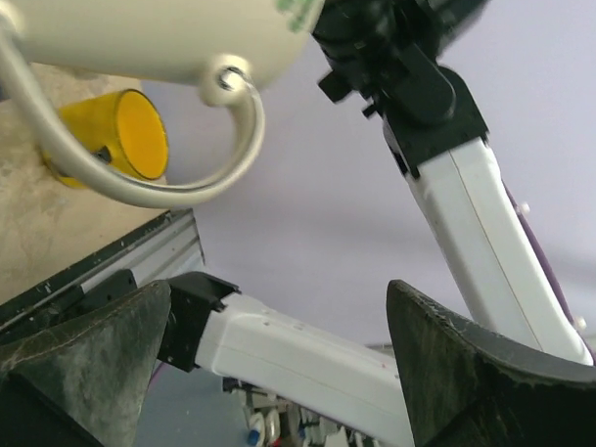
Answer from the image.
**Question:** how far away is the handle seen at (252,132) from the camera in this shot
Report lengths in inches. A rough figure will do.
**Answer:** About 6 inches from the camera.

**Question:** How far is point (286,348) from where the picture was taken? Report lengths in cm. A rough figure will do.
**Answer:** The depth is 29 centimeters.

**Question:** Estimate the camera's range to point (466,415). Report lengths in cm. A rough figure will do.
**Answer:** I'd estimate 8 centimeters.

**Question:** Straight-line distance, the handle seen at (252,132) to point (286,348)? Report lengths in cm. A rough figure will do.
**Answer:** Somewhere around 20 centimeters.

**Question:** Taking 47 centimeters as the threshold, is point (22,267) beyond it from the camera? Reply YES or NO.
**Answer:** NO

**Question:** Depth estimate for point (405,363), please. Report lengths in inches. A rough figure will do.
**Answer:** About 5 inches.

